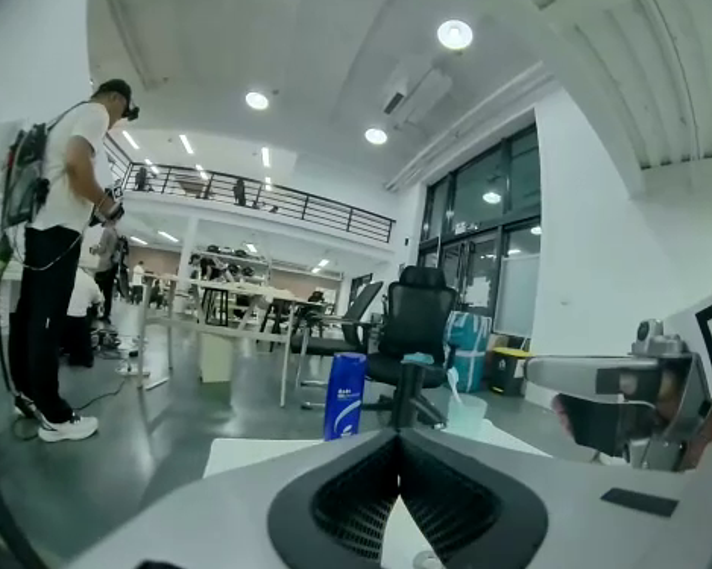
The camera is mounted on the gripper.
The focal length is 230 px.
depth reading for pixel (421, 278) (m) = 1.66
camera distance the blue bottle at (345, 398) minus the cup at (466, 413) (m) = -0.07
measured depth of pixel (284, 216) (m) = 5.37
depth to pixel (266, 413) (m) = 1.26
